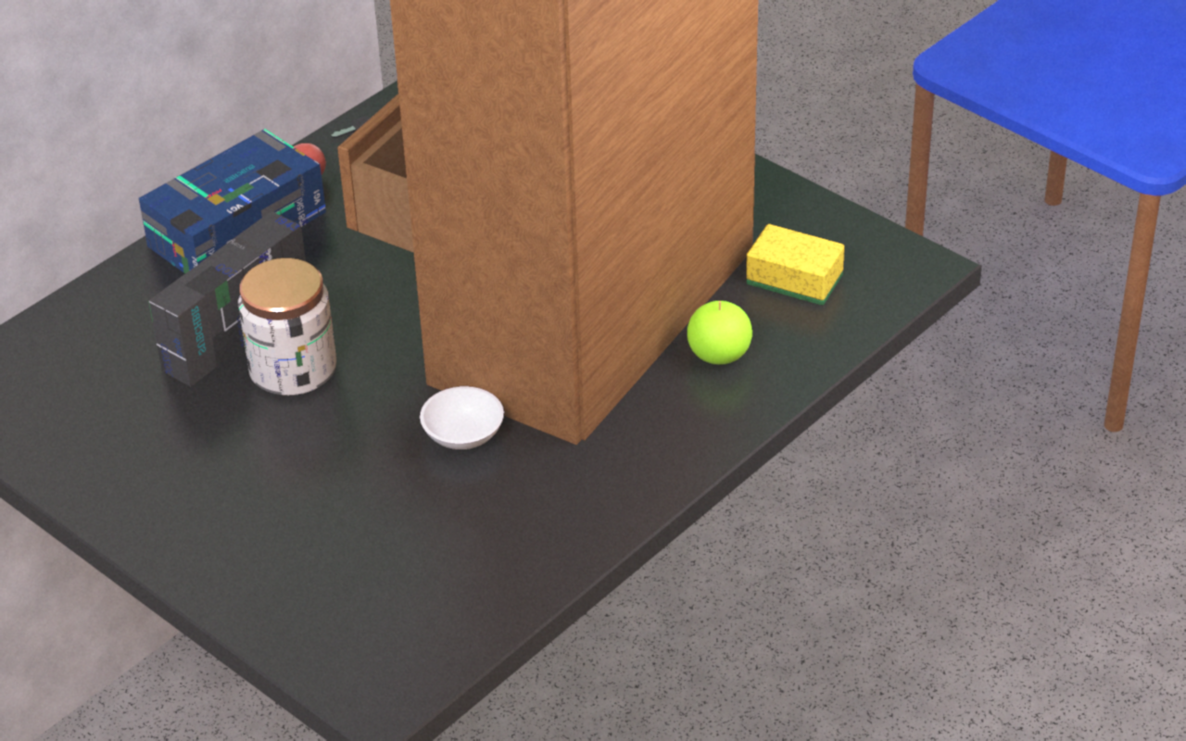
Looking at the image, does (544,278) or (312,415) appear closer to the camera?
(544,278)

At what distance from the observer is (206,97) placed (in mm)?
2864

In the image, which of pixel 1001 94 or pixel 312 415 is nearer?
pixel 312 415

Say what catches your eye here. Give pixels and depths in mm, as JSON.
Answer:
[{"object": "bowl", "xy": [461, 417], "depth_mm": 2333}, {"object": "box", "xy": [212, 299], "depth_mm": 2354}]

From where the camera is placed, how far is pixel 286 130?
299.8 centimetres

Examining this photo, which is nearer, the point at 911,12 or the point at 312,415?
the point at 312,415

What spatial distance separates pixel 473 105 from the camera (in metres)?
2.103

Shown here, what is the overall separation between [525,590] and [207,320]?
17.48 inches

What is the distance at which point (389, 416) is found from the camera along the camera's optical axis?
2.343m

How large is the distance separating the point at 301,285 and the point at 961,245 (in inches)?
69.74

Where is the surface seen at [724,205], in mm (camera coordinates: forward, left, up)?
(2413, -130, 165)

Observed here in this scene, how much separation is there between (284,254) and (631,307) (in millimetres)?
368

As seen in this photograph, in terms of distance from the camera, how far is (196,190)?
2512 millimetres

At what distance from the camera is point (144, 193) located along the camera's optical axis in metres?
2.856

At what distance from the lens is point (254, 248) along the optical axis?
2.395 metres

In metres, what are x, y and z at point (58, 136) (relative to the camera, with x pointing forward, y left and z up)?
(2.712, 0.597, 0.262)

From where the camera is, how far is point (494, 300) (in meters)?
2.245

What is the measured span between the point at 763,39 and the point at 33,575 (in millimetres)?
1845
